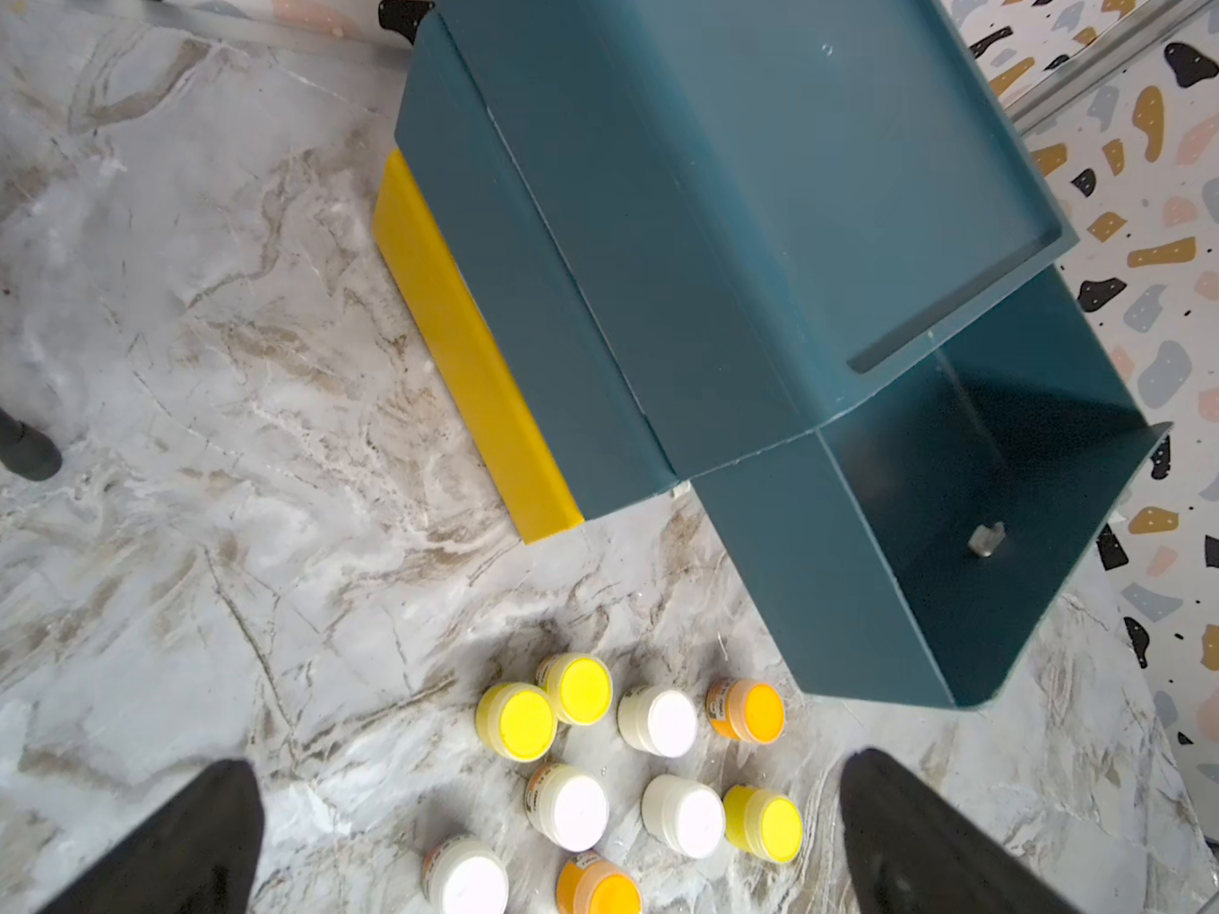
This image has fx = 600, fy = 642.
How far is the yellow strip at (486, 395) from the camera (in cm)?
30.4
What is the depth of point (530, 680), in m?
0.337
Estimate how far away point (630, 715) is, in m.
0.341
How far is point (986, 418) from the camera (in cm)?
29.0
